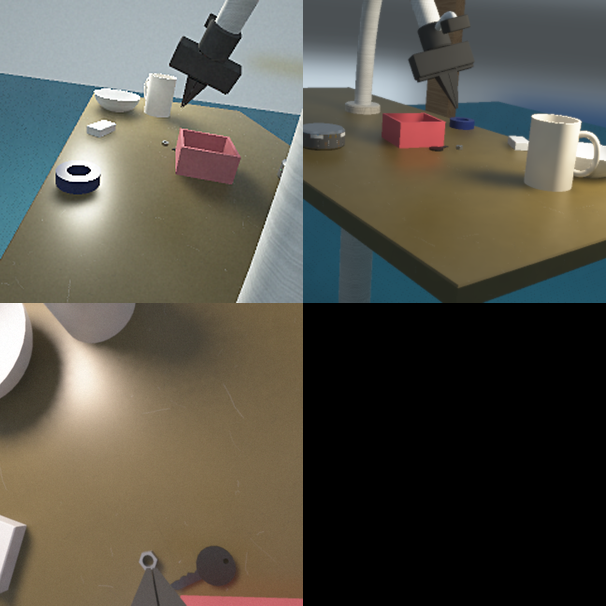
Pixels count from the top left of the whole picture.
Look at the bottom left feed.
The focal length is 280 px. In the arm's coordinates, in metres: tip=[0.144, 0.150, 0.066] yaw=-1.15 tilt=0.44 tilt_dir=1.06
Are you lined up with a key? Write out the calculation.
Key: at (209, 569)
Where the gripper would land: (172, 545)
Offset right in the picture ≈ 0.027 m
Offset up in the picture ≈ -0.015 m
Picture right, in the arm's axes = (cos(yaw), sin(yaw)) = (cos(-1.15), sin(-1.15)) = (0.408, -0.913)
Picture up, in the arm's axes = (-sin(yaw), cos(yaw)) = (0.913, 0.408)
Move = offset right · picture right + offset up · picture up = 0.027 · (0.408, -0.913) + (-0.015) · (0.913, 0.408) = (-0.003, -0.031) m
Goal = tip + move = (0.144, 0.150) + (-0.003, -0.031) = (0.141, 0.119) m
Length of the move = √((-0.003)² + (-0.031)²) = 0.031 m
Lined up (within 0.02 m)? 0.031 ≥ 0.02, so no
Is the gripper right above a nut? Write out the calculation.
Nut: at (143, 559)
Where the gripper would land: (172, 545)
Offset right in the picture ≈ -0.024 m
Offset up in the picture ≈ -0.011 m
Picture right, in the arm's axes = (cos(yaw), sin(yaw)) = (cos(-1.15), sin(-1.15)) = (0.408, -0.913)
Picture up, in the arm's axes = (-sin(yaw), cos(yaw)) = (0.913, 0.408)
Move = offset right · picture right + offset up · picture up = -0.024 · (0.408, -0.913) + (-0.011) · (0.913, 0.408) = (-0.020, 0.017) m
Goal = tip + move = (0.144, 0.150) + (-0.020, 0.017) = (0.124, 0.167) m
Length of the move = √((-0.020)² + 0.017²) = 0.026 m
Lined up (within 0.02 m)? 0.026 ≥ 0.02, so no
